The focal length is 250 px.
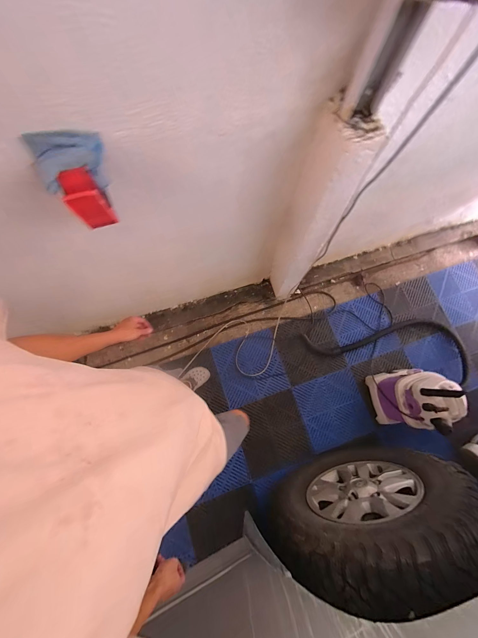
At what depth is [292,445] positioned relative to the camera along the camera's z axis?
1436mm

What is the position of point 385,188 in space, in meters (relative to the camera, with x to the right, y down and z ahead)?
(0.672, -0.595, 1.117)

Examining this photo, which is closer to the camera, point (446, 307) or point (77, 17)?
point (77, 17)

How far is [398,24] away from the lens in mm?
441

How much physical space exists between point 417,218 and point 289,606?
69.44 inches

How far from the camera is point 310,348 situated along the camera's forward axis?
60.91 inches

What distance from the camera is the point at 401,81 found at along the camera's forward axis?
61.3 cm

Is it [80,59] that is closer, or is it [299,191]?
[80,59]

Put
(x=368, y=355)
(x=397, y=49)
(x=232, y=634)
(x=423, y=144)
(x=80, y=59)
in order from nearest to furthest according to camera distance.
(x=80, y=59) < (x=397, y=49) < (x=232, y=634) < (x=423, y=144) < (x=368, y=355)

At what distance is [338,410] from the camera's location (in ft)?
4.935

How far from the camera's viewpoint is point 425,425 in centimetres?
117.3

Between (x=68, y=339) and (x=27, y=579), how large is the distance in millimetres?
467

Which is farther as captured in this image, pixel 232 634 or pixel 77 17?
pixel 232 634

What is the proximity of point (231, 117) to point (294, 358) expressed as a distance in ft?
4.085

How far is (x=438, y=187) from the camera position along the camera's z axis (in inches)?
46.08

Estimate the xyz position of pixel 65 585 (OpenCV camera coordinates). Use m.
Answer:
(-0.133, 0.204, 0.192)

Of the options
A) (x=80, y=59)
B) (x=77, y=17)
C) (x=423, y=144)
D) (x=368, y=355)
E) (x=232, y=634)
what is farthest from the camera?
(x=368, y=355)

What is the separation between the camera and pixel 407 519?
0.776 m

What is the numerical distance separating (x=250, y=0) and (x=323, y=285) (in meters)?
1.410

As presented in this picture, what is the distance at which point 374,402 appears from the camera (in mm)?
1483

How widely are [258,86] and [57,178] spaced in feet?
1.555

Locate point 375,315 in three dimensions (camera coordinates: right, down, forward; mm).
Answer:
(905, -17, 1615)

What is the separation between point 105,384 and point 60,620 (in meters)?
0.246
